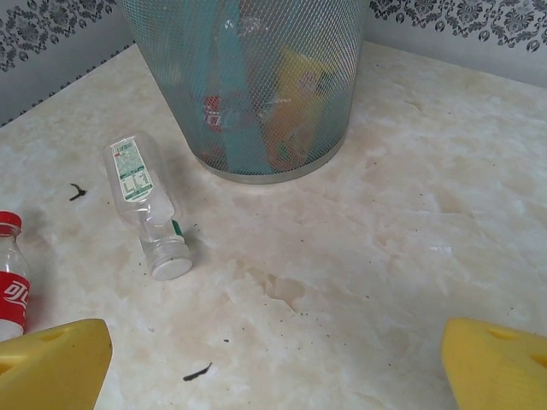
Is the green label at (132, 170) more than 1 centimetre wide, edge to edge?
yes
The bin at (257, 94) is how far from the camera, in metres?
I'd say 0.29 metres.
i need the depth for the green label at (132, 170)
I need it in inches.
Roughly 13 inches.
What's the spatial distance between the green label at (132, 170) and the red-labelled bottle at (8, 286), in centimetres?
About 15 centimetres apart.
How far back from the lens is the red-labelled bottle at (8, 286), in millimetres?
Maybe 298 millimetres.
